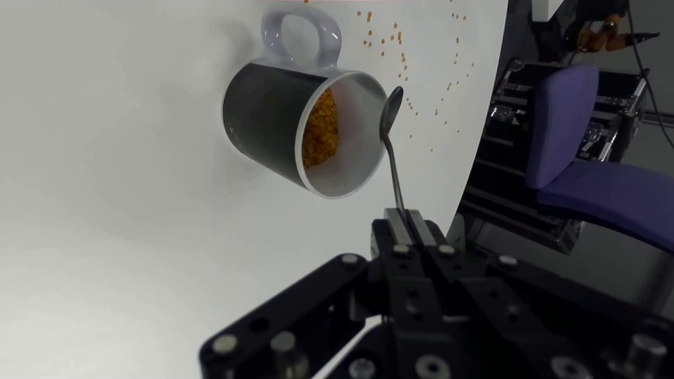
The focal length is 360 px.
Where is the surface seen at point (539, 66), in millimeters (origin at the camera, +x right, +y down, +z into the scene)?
(1171, -694, 2030)

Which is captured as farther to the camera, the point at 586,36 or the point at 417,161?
the point at 586,36

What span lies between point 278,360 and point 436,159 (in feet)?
1.606

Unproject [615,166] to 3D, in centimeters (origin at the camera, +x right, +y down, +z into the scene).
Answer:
(118.2, -9.4, 149.9)

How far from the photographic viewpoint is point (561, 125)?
1349 millimetres

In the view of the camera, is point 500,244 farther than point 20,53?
Yes

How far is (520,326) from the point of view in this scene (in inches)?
3.31

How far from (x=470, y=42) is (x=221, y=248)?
1.369 feet

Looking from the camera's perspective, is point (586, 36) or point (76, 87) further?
point (586, 36)

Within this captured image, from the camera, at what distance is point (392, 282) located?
0.327ft

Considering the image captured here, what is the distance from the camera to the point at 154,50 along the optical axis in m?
0.236

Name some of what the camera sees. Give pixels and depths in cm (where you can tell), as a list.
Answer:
- dark mug (268, 115): 23.7 cm
- spoon (389, 117)

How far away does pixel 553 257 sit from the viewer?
94.25 inches

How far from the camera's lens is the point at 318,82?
219mm

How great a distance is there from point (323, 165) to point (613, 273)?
261.8 centimetres

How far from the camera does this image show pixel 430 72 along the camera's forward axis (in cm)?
45.3

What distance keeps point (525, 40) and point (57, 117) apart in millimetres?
2616

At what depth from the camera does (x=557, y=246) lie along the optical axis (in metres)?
1.716
